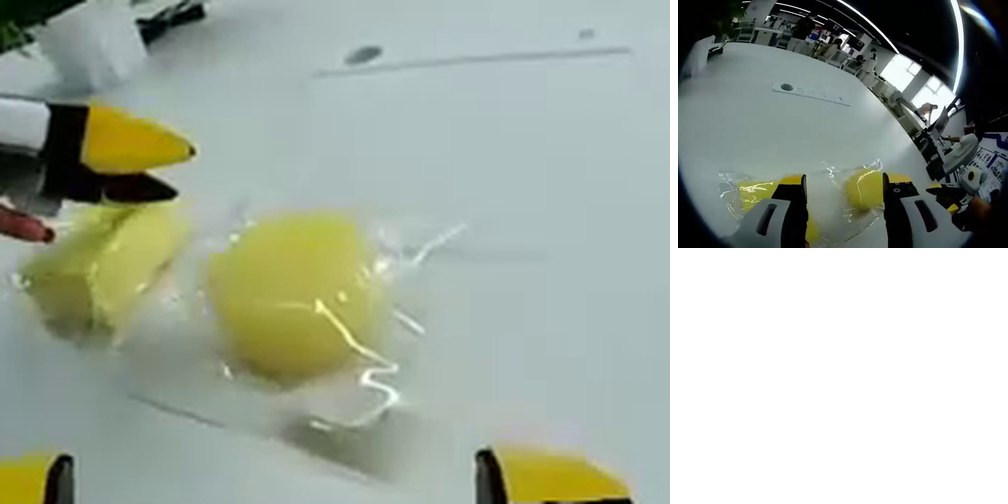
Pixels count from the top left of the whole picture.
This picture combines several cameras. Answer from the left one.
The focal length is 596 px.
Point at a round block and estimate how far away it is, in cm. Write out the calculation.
Location: (299, 294)
Endpoints: (215, 314), (384, 280)
Apparent span = √((384 - 215)² + (314 - 280)²) = 172 px
Physical span ≈ 7.6 cm
Depth = focal length × physical span / apparent span = 596 × 7.6 / 172 = 26.3 cm
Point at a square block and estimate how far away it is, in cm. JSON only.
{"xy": [96, 266], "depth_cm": 33.5}
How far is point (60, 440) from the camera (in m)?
0.272
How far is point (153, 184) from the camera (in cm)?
31.2
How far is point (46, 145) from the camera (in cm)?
26.0
